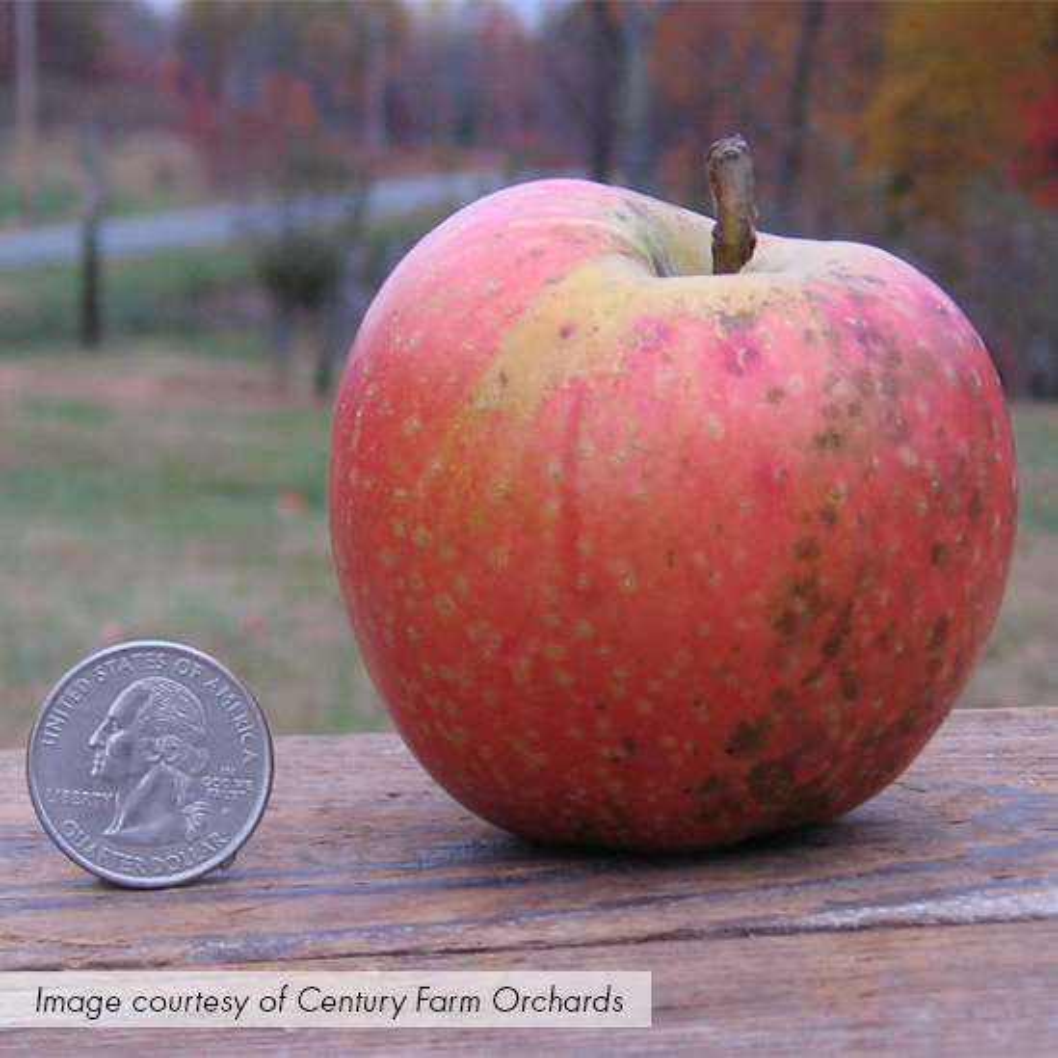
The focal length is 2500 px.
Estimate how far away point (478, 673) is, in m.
0.249
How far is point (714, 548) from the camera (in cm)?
24.0
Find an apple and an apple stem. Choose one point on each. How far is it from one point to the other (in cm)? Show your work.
Apple: at (663, 515), depth ≈ 23.9 cm
Apple stem: at (733, 205), depth ≈ 26.0 cm
Difference in the image plane ≈ 3.3 cm
Depth difference = 26.0 - 23.9 = 2.1 cm
Distance = sqrt(difference in the image plane^2 + depth difference^2) = sqrt(3.3^2 + 2.1^2) = 3.9 cm
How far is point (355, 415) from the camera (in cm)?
25.8
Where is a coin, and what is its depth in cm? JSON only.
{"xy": [149, 764], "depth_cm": 25.4}
